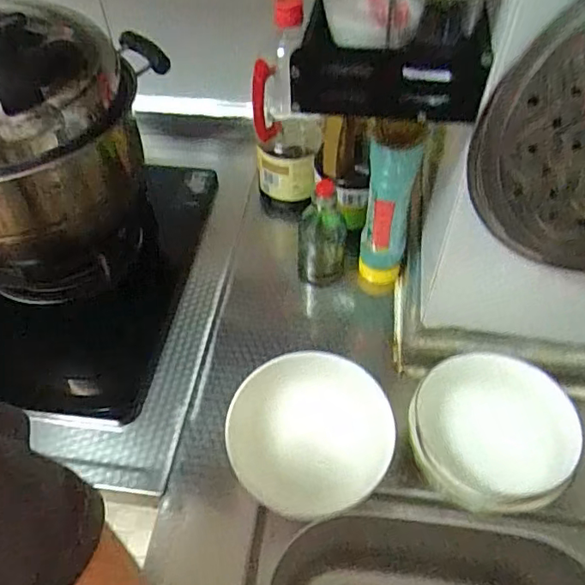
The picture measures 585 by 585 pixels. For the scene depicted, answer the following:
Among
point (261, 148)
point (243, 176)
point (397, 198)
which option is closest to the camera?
point (397, 198)

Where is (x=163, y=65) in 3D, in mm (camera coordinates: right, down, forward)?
(-154, -270, 637)

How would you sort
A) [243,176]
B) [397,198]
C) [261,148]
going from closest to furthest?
[397,198]
[261,148]
[243,176]

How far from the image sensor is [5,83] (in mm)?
476

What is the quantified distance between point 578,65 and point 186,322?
1.619ft

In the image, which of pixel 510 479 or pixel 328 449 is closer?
pixel 510 479

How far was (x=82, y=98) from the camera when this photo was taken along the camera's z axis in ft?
1.730

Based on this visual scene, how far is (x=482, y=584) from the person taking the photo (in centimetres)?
60.8

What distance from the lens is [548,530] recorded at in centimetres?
51.7

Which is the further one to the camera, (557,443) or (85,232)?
(85,232)

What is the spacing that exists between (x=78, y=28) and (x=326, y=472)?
1.720ft

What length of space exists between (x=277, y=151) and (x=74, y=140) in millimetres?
283

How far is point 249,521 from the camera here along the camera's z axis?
52.9cm

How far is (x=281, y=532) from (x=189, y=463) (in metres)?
0.116

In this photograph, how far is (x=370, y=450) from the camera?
0.516 meters

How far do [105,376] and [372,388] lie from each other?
0.435m

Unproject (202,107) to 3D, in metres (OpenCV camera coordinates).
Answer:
(-0.145, -0.299, 0.864)

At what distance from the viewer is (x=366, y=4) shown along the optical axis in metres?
0.432

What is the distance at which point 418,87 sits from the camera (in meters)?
0.386

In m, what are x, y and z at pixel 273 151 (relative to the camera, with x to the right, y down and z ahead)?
(-0.026, -0.193, 0.730)

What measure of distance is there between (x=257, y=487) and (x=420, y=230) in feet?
1.058

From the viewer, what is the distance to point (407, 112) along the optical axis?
406 mm

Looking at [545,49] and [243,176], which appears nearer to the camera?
[545,49]
